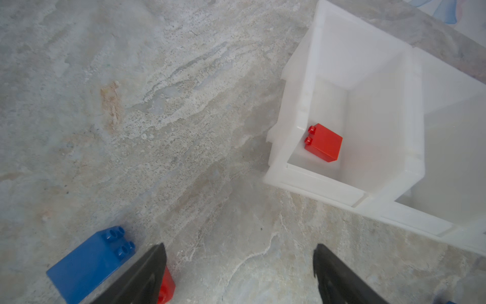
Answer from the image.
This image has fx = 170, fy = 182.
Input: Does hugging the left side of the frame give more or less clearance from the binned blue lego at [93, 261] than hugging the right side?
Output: less
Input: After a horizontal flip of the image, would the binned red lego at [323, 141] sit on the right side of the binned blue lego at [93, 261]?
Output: no
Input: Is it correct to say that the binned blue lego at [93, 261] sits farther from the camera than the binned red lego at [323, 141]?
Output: no
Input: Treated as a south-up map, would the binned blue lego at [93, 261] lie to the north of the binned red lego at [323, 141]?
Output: yes
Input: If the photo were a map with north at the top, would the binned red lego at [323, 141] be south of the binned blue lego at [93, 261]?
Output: no
